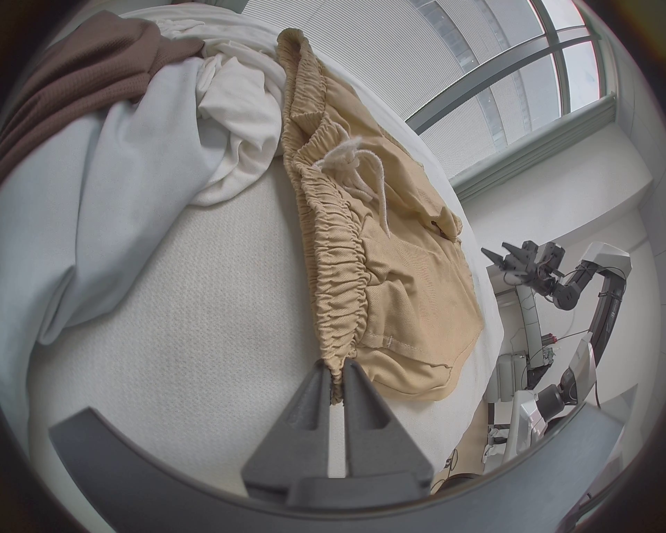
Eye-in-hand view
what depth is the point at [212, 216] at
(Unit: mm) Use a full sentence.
In this image, the depth of the point at [212, 216] is roughly 85mm.
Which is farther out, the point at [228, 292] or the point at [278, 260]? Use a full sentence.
Between the point at [228, 292] and the point at [278, 260], the object deeper in the scene is the point at [278, 260].
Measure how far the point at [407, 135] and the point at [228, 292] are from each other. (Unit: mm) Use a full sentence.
The point at [228, 292] lies at a distance from the point at [407, 135] of about 824mm.
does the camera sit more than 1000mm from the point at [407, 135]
No.
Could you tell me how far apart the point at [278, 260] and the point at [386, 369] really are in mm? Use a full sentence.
The direct distance between the point at [278, 260] and the point at [386, 369] works out to 92mm.
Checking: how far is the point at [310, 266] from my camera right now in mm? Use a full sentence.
The camera depth at the point at [310, 266] is 100mm.
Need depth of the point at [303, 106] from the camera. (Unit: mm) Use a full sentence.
Looking through the camera, the point at [303, 106] is about 108mm away.
